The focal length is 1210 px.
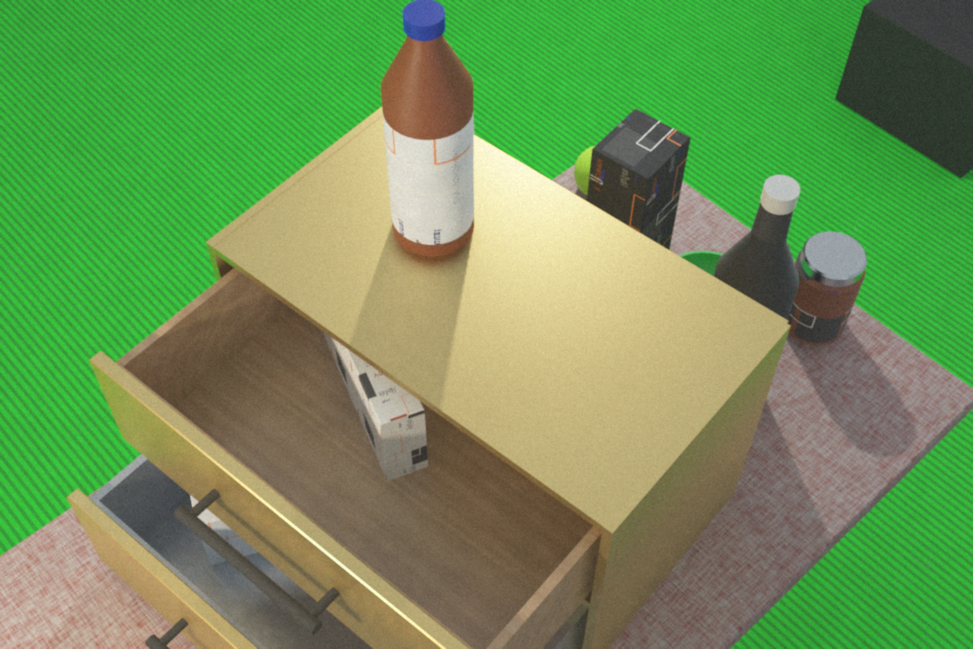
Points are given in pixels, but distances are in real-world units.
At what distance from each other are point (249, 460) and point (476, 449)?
0.639 ft

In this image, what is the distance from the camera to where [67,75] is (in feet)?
8.12

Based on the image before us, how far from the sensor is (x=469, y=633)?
944mm

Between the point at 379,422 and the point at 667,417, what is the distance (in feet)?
0.73

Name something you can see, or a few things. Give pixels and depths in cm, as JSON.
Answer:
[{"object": "jar", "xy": [826, 287], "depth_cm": 121.3}]

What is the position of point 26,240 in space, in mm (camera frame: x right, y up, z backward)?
(-836, 153, -2204)

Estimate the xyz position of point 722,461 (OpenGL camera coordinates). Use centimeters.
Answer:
(20.3, -11.8, -104.4)

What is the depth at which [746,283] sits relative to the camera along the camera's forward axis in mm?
1076

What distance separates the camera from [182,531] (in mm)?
1141

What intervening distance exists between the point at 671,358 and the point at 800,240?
134.5 cm

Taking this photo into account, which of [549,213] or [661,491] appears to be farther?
[549,213]

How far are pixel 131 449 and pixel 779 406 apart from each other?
1.12 meters

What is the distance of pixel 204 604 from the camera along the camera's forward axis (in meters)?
0.97

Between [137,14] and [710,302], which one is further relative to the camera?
[137,14]

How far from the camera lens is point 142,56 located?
8.237ft

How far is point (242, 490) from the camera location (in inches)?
35.46

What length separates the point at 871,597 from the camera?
5.868ft

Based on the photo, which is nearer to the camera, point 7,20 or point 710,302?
point 710,302
